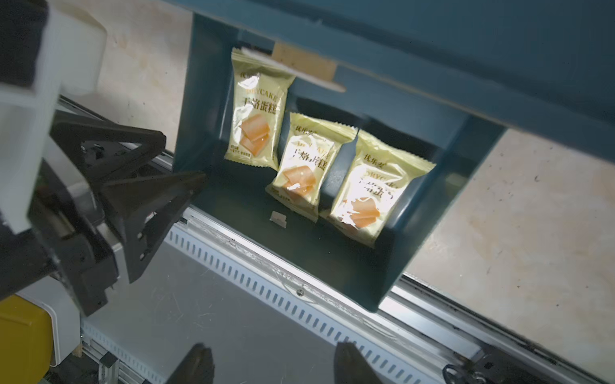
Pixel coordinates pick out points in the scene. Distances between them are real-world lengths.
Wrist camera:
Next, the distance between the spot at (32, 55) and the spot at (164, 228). approximately 13.0 centimetres
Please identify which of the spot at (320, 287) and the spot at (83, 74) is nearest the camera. the spot at (83, 74)
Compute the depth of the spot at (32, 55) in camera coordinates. approximately 8.2 centimetres
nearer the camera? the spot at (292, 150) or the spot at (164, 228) the spot at (164, 228)
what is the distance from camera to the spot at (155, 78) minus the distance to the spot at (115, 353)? approximately -25.4 centimetres
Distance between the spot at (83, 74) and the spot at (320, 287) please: approximately 33.6 centimetres
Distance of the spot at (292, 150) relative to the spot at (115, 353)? approximately 69.0 centimetres
